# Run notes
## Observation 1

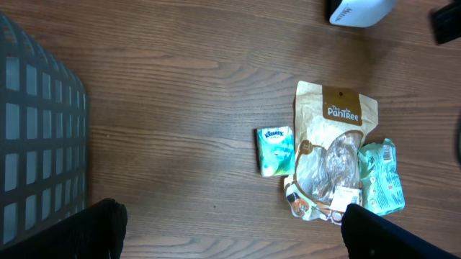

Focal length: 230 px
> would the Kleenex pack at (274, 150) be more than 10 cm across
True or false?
False
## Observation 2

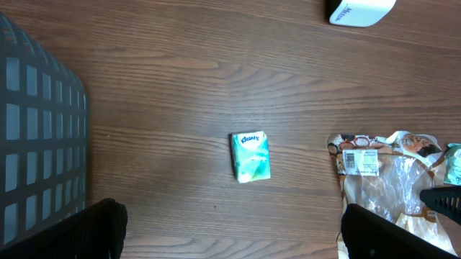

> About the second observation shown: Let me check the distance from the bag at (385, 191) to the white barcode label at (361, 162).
My estimate is 6.6 cm.
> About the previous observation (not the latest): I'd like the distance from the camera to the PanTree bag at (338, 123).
It's roughly 37.6 cm from the lens.
